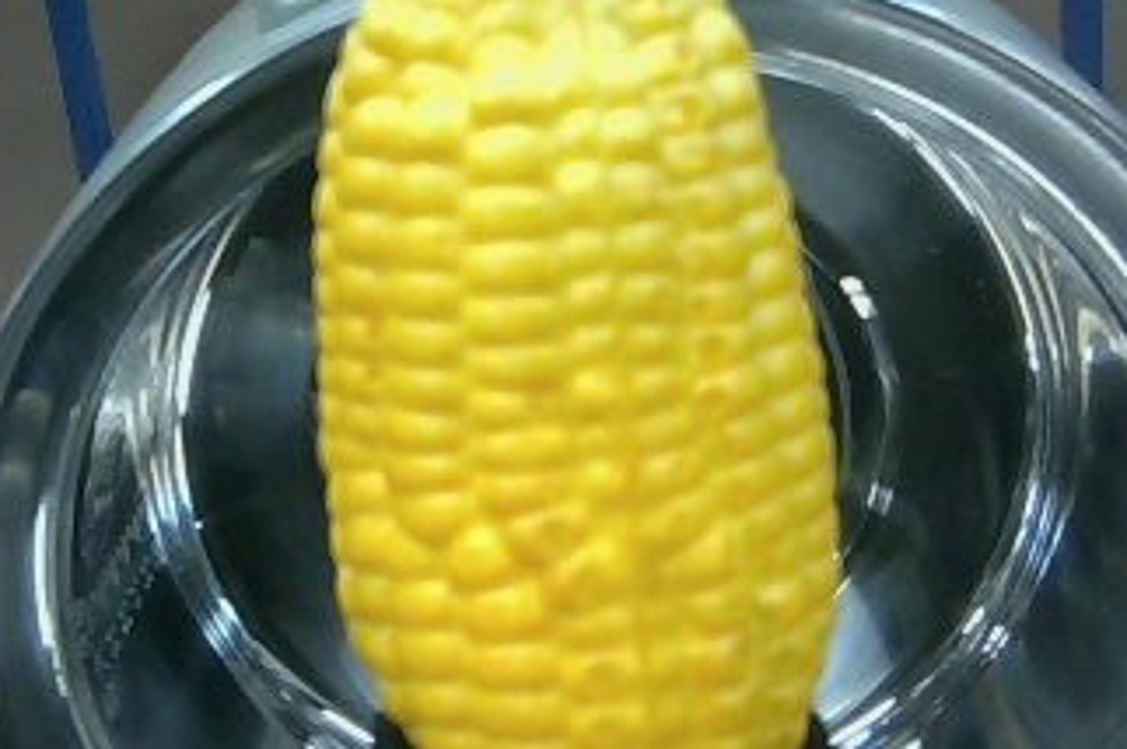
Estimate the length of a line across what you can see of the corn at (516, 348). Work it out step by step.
Actual size ≈ 4.0 cm
Edges: (321, 357), (814, 336)
Size in the image = √((814 − 321)² + (357 − 336)²) = 493 px
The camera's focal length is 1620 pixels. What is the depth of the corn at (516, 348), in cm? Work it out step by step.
Depth = focal length × actual size / size in the image = 1620 × 4.0 / 493 = 13.1 cm
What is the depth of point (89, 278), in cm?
26.5
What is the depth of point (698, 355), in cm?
12.5
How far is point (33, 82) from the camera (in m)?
0.389
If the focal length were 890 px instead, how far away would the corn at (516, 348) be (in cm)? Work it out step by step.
Depth = focal length × actual size / size in the image = 890 × 4.0 / 493 = 7.2 cm
